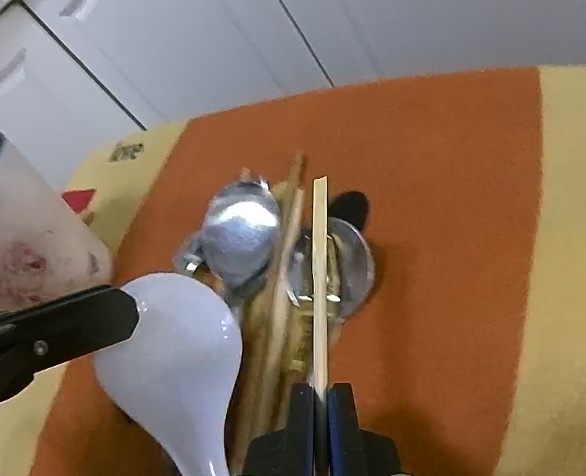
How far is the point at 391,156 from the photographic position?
21.9cm

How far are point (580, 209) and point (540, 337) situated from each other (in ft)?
0.18

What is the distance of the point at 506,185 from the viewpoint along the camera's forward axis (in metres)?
0.18

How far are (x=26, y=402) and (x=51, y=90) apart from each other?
2.155 ft

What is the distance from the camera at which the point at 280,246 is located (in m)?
0.21

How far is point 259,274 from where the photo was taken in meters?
0.21

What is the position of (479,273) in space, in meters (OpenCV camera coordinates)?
(0.070, 0.012, 0.160)

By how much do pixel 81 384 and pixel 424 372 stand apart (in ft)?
0.66

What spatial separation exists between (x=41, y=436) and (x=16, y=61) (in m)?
0.70

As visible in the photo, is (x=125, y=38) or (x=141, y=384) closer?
(x=141, y=384)

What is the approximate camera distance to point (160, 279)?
16.7 cm

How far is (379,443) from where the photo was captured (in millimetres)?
92

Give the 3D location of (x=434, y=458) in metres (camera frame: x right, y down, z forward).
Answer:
(0.046, 0.071, 0.130)

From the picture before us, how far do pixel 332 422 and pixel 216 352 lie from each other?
7.3 centimetres

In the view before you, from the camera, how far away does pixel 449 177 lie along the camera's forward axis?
0.19 m

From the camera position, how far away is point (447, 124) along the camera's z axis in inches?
8.37

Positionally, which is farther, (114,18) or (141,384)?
(114,18)

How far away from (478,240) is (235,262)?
0.369 feet

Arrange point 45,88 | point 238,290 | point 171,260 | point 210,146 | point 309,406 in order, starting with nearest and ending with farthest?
point 309,406 < point 238,290 < point 171,260 < point 210,146 < point 45,88

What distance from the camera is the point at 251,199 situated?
0.22 meters

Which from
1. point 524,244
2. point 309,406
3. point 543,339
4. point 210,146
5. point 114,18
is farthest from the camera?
point 114,18

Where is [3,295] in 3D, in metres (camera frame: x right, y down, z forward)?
(-0.166, 0.029, 0.219)

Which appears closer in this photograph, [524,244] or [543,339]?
[543,339]
